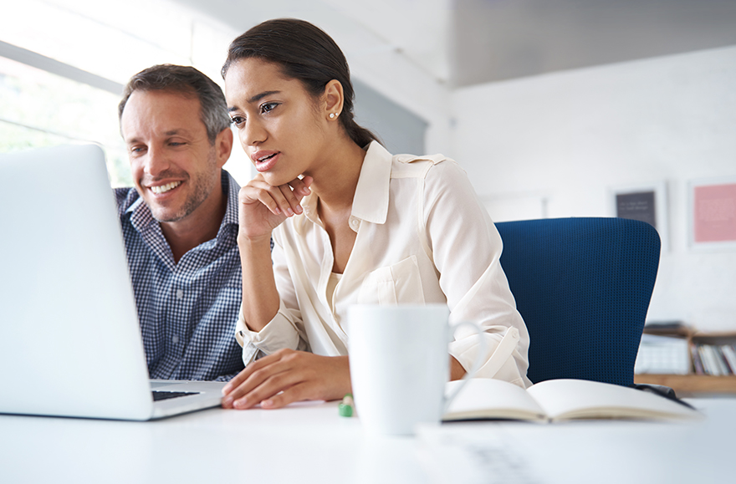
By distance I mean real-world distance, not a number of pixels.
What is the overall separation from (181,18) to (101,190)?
11.2 ft

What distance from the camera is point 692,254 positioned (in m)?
4.59

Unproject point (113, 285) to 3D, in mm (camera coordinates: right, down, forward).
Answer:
(-253, 43, 566)

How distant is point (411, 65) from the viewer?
5242mm

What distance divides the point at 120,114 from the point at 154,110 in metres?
0.18

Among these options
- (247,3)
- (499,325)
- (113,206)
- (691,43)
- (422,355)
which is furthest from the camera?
(691,43)

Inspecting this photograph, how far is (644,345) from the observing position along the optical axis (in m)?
4.27

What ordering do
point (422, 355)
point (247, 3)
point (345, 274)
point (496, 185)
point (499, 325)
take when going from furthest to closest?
point (496, 185)
point (247, 3)
point (345, 274)
point (499, 325)
point (422, 355)

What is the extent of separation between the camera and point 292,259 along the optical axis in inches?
49.4

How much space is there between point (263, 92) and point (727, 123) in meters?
4.68

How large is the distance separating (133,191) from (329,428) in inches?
47.7

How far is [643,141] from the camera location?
487 cm

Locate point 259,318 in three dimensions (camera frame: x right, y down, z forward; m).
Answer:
(-0.22, 0.15, 1.13)

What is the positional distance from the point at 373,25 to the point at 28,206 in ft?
13.5

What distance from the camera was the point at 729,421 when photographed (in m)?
0.48

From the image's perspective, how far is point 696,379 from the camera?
12.9 ft

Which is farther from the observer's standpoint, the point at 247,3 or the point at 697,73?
the point at 697,73

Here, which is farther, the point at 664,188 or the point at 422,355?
the point at 664,188

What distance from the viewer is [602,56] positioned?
4918mm

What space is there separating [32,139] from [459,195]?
2957 mm

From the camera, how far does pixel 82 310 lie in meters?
0.58

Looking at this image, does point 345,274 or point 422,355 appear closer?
point 422,355

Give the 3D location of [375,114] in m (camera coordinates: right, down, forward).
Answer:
(0.07, -1.08, 4.80)
